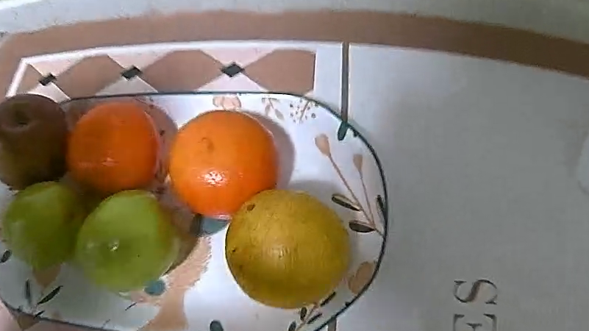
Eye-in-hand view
For the round yellow lemon near <287, 246>, is its width over 5 inches? (Y/N) N
What is the distance between the camera and the apple near <127, 243>? Looks like 9.1 inches.
How far does the camera sit from the orange near <221, 157>? Somewhere near 9.4 inches.
The floral oval plate near <196, 303> or the round yellow lemon near <287, 246>, farther from camera? I think the floral oval plate.
Estimate the true distance between the round yellow lemon near <287, 246> and the apple near <127, 243>. I get 3.3 inches.
